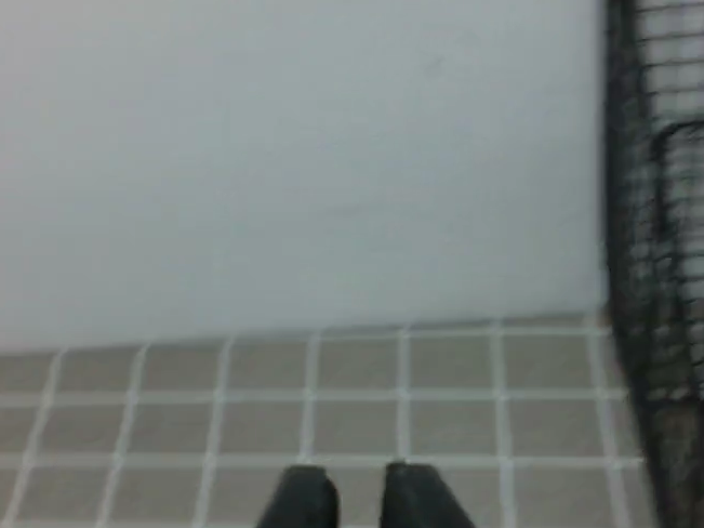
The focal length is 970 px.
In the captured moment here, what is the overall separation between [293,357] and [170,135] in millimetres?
138

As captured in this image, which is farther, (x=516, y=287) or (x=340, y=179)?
(x=516, y=287)

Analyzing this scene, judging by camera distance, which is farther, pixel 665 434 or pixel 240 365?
pixel 240 365

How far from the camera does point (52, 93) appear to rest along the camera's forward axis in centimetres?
40.1

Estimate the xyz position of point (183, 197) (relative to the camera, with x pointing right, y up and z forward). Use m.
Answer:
(-0.077, 0.030, 0.448)

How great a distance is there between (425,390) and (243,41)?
0.189 metres

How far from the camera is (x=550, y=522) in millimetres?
418

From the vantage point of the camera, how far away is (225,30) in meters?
0.380

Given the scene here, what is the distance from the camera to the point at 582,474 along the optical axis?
431 mm

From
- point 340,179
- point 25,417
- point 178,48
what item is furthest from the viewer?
point 25,417

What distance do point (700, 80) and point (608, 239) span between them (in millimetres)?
92

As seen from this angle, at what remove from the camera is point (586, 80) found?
1.307 feet

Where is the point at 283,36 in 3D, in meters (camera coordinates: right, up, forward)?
(-0.026, 0.088, 0.382)

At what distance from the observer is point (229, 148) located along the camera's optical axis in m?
0.424

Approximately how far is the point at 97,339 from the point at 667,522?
0.989 feet

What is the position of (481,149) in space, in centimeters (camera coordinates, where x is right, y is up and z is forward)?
(5.6, 4.9, 42.5)

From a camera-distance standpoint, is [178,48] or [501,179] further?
[501,179]

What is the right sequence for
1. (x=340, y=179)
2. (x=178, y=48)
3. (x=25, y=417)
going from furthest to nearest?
(x=25, y=417) > (x=340, y=179) > (x=178, y=48)

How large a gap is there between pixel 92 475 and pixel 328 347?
0.429 ft

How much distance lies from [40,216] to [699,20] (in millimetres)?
297

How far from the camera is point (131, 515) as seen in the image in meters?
0.447

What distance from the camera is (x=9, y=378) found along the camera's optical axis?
51.1cm

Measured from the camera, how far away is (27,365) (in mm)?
516
